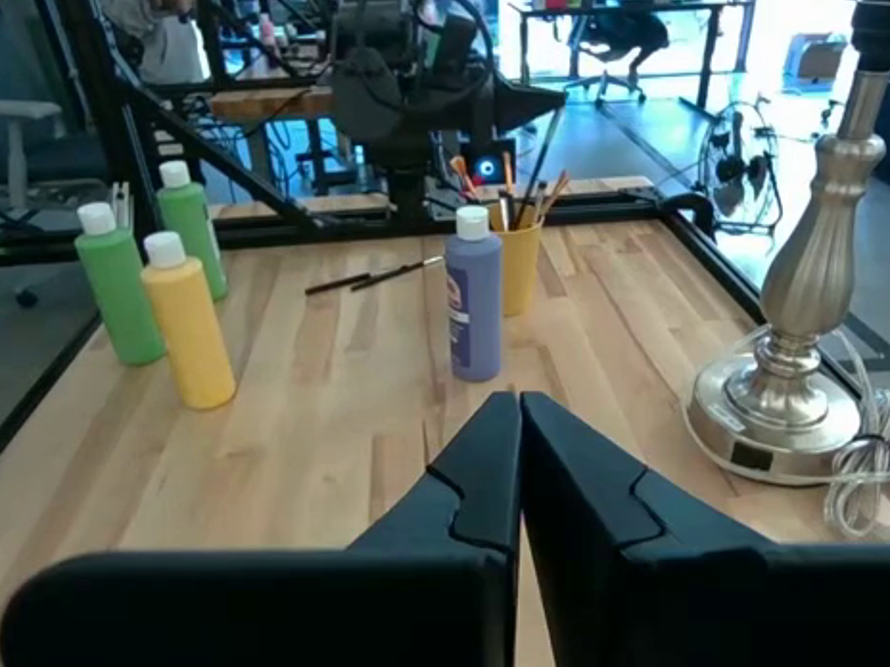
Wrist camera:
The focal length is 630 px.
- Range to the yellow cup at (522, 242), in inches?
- I'd estimate 25.2 in.
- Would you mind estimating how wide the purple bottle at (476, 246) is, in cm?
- The purple bottle at (476, 246): about 4.6 cm.
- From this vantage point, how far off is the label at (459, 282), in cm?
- Estimated at 54.3 cm.
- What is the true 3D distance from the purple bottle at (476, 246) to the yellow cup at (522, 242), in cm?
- Around 12.3 cm, point to point.
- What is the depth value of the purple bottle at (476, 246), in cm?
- Around 52.9 cm.
